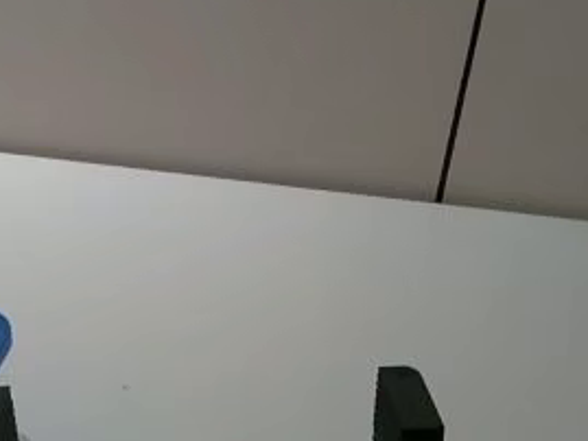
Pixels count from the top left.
The point at (x=116, y=151) is how far from the camera? Tell me briefly.
=> Looks like 58.5 centimeters.
The point at (x=219, y=22) vs the point at (x=418, y=435): is the first one nearer the camera? (yes/no)
=> no
From this vantage point, how far off is the point at (x=519, y=249)? Answer in a sentence.
=> Its depth is about 55.3 centimeters.
Depth estimate for the point at (x=49, y=169), please. Tell me briefly.
=> About 56.7 centimeters from the camera.
farther from camera: the point at (x=241, y=420) or the point at (x=57, y=287)? Answer in a sentence.
=> My answer is the point at (x=57, y=287).
Estimate the real-world distance between the point at (x=219, y=22) and the point at (x=49, y=169). Answer in a sentence.
=> It's about 15.2 centimeters.
what is distance between the point at (x=116, y=151) and the point at (x=57, y=287)
Answer in a sentence.
=> My estimate is 14.8 centimeters.
